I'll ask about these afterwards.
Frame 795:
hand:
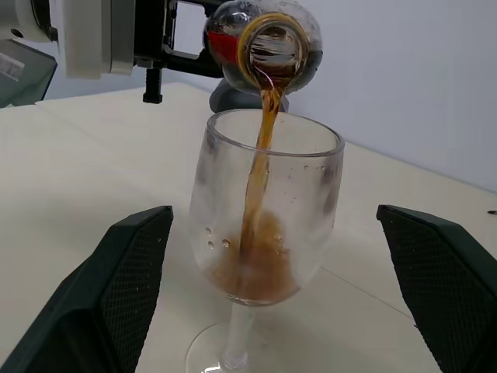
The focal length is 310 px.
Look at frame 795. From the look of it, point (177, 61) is 17.4 centimeters from the camera.
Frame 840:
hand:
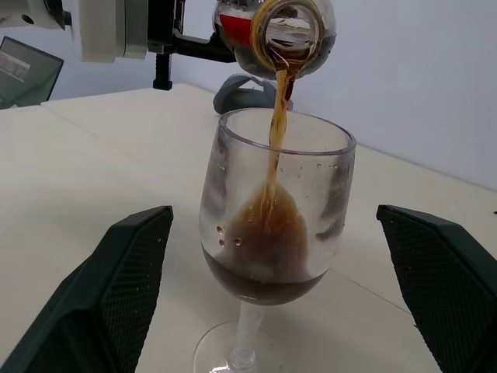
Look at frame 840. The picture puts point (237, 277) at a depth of 13.8 centimeters.
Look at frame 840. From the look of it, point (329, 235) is 13.7 centimeters from the camera.
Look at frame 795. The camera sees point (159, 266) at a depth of 9.0 centimeters.
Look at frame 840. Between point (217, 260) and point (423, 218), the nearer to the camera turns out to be point (423, 218).
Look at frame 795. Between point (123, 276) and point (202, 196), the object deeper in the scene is point (202, 196).
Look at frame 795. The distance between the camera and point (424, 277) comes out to 7.7 centimeters.
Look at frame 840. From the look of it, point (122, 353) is 6.5 centimeters from the camera.
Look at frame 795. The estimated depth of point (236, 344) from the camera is 22.0 centimeters.
